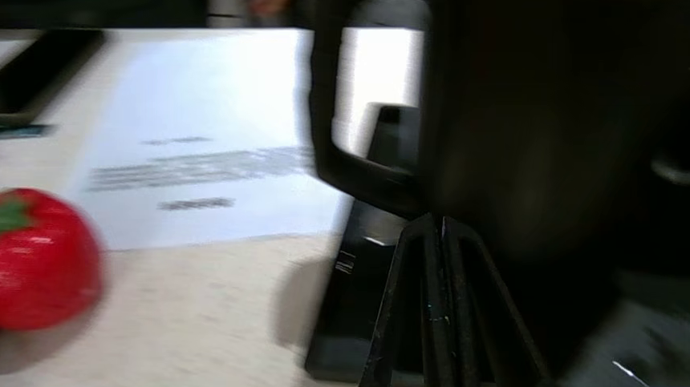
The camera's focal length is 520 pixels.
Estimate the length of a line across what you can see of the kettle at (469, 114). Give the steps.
Real span ≈ 16.1 cm
Edge pixels: (310, 114), (669, 114)
Span in pixels = 669 − 310 = 359 px
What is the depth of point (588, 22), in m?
0.18
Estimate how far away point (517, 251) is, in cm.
27.6
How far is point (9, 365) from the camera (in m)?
0.29
